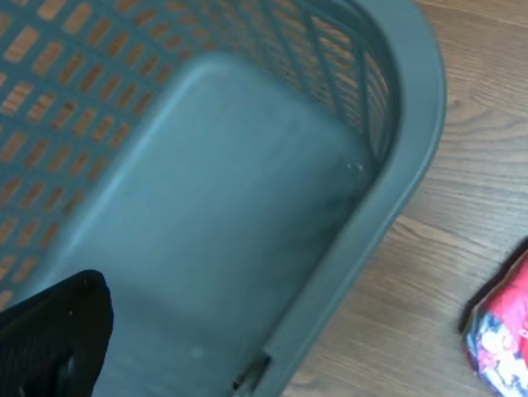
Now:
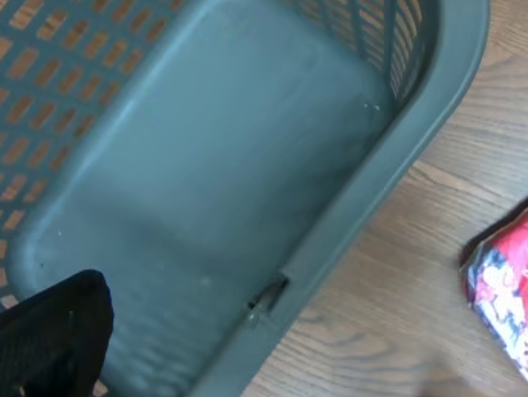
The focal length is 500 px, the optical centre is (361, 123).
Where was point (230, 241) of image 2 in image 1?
[221, 309]
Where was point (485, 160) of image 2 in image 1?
[469, 212]
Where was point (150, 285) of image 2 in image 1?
[142, 360]
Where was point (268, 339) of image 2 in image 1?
out of view
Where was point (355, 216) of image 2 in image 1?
[331, 292]
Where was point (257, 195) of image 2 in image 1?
[247, 260]
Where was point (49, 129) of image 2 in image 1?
[38, 207]
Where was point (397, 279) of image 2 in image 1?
[390, 338]
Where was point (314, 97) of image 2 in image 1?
[298, 160]
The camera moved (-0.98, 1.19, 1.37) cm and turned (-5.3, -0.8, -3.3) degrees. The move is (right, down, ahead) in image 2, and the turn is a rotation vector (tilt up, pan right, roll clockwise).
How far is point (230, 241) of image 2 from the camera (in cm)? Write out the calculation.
Match in image 1: (221, 309)
Lens distortion: small
Corrected for the turn = (221, 309) rotated by (5.3, 0.8, 3.3) degrees = (224, 250)
Shift in y = 250 - 241 = 9 px, too small to triangulate
Estimated depth ≈ 45.4 cm
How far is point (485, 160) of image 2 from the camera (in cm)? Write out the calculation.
Match in image 1: (469, 212)
Lens distortion: small
Corrected for the turn = (469, 212) rotated by (5.3, 0.8, 3.3) degrees = (471, 171)
Shift in x = 471 - 485 = -14 px
Pixels from centre = 471 - 361 = 110 px
Depth = (focal length * move right - pixels from centre * move ahead) / shift = (500 * (-0.98) - 110 * 1.37) / (-14) = (-490 - 150.7) / (-14) = -640.7 / (-14) = 45.8 cm
